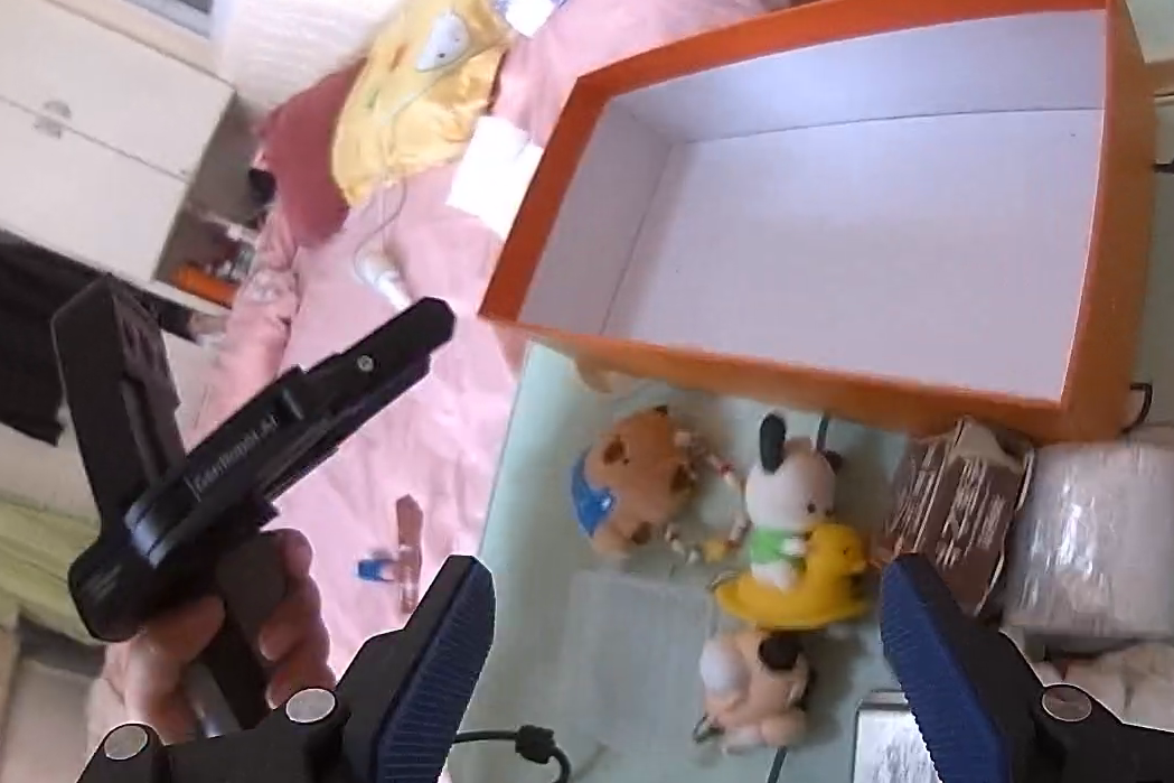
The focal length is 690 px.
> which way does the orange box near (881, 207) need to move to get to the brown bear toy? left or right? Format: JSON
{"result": "left"}
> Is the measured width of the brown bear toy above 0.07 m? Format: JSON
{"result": false}
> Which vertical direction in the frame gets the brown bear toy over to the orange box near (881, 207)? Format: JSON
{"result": "up"}
